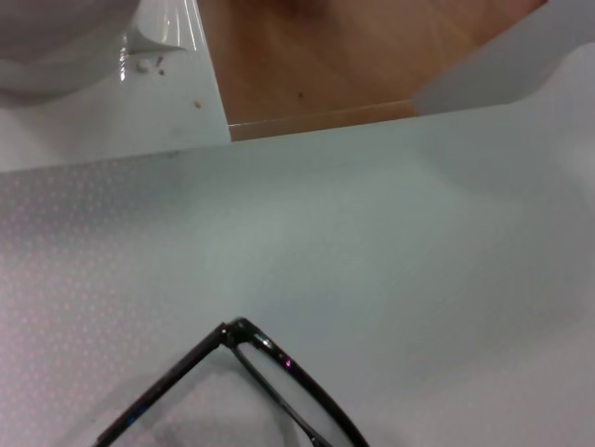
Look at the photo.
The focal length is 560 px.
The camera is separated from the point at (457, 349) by 0.206 m.
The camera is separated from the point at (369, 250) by 0.195 m.
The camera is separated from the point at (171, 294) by 0.170 m.
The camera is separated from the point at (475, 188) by 0.215 m.
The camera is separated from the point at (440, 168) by 0.209 m.
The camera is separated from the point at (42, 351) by 0.157 m.
